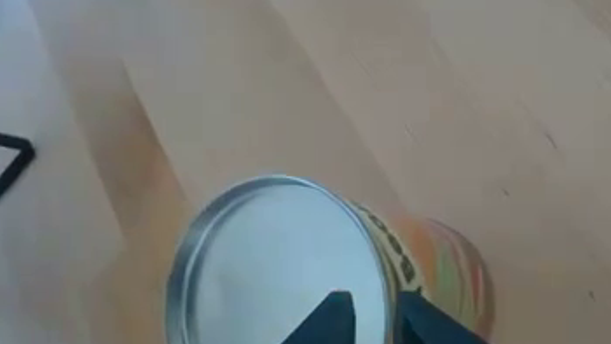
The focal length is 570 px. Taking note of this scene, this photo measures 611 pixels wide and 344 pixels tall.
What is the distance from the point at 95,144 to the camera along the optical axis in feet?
1.112

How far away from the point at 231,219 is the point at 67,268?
0.227 meters

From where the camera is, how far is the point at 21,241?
0.363 metres

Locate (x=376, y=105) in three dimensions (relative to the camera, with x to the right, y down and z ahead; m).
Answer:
(0.030, -0.028, 0.244)

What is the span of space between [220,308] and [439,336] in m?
0.080

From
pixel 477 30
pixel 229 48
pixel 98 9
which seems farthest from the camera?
pixel 98 9

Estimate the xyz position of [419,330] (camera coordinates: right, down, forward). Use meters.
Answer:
(0.017, 0.024, 0.084)

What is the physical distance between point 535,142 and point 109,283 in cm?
23.4

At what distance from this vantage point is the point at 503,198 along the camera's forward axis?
0.688 feet

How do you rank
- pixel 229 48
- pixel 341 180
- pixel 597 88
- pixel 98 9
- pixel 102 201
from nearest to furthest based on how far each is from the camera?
1. pixel 597 88
2. pixel 341 180
3. pixel 229 48
4. pixel 102 201
5. pixel 98 9

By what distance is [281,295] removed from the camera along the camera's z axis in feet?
0.457

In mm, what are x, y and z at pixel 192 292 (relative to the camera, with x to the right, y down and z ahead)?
(-31, 33, 153)

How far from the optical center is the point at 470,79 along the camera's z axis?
0.735 feet

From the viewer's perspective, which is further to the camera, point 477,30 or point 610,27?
point 477,30

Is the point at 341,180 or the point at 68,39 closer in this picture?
the point at 341,180

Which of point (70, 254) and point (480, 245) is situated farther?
point (70, 254)

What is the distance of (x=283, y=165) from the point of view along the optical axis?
265mm

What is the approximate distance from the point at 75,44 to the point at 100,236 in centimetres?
12.6

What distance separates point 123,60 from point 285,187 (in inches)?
9.04

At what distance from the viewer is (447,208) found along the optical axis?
0.722ft

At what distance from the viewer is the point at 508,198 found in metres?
0.209

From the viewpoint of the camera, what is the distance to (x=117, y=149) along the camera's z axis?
1.075 feet

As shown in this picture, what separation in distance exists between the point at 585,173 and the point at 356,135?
93 mm
